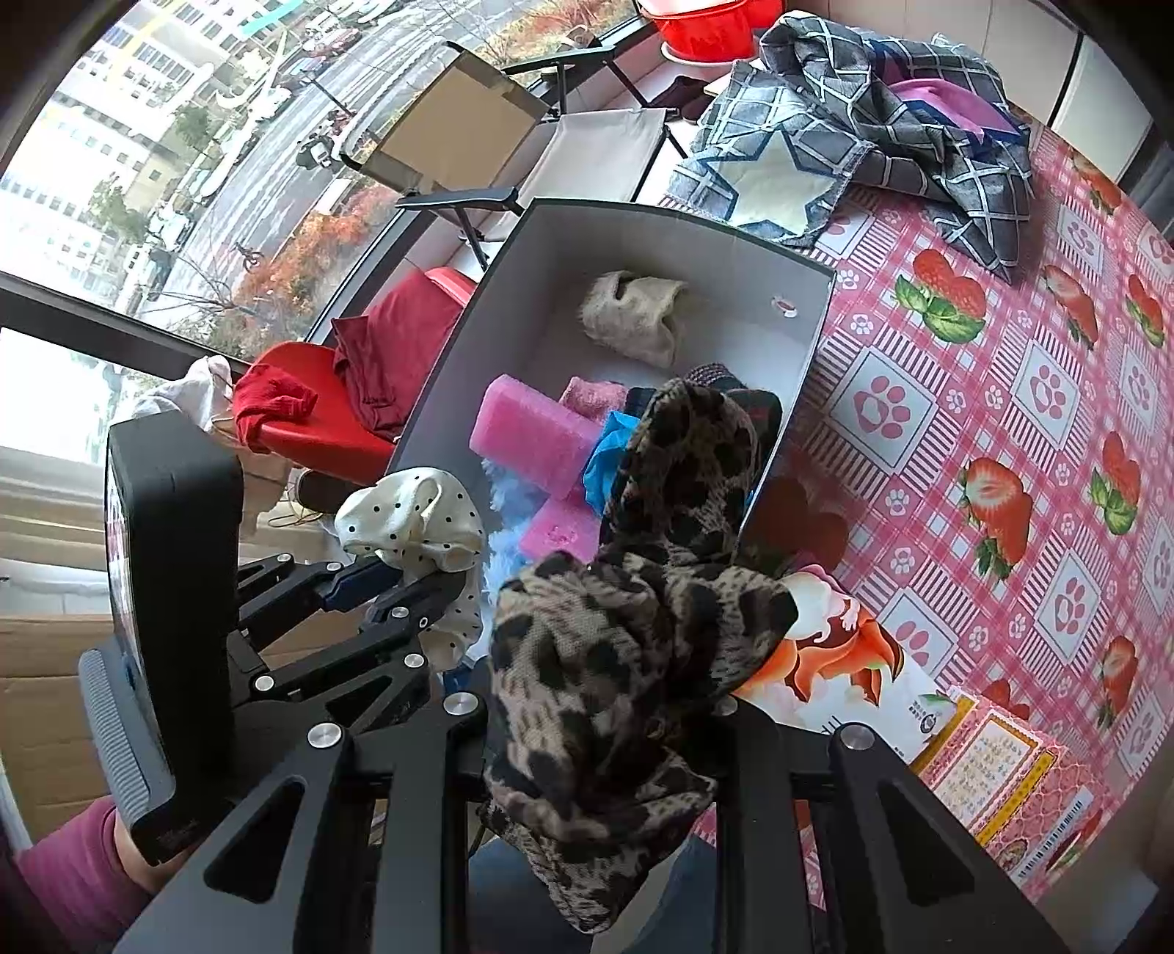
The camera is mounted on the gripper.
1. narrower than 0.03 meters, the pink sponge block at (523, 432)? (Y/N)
N
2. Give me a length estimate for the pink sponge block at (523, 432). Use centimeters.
around 6.7 centimeters
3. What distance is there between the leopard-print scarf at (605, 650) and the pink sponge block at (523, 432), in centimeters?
around 19.9 centimeters
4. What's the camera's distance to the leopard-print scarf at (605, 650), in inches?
around 2.4 inches
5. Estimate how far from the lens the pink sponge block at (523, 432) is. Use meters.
around 0.247 meters
